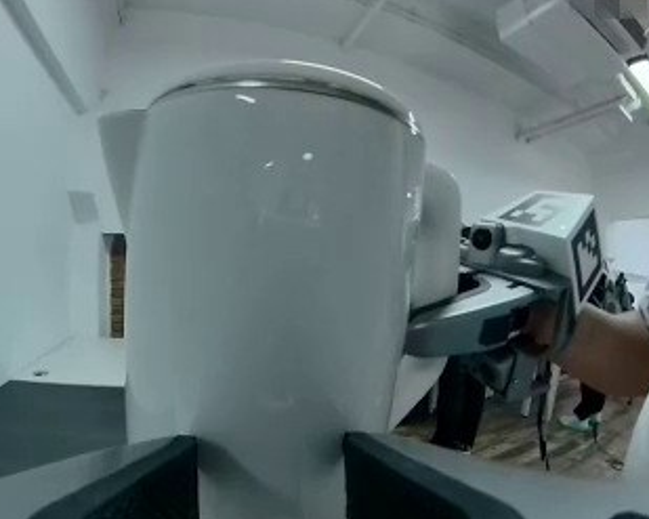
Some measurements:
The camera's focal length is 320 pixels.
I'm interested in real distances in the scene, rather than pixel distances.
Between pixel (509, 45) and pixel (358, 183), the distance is 263.5 centimetres.
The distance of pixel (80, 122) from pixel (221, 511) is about 218.6 centimetres.
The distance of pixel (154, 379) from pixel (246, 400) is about 3.2 centimetres.
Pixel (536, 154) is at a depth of 342.8 centimetres.
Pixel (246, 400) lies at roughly 9.0 centimetres from the camera.
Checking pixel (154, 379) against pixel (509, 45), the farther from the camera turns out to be pixel (509, 45).
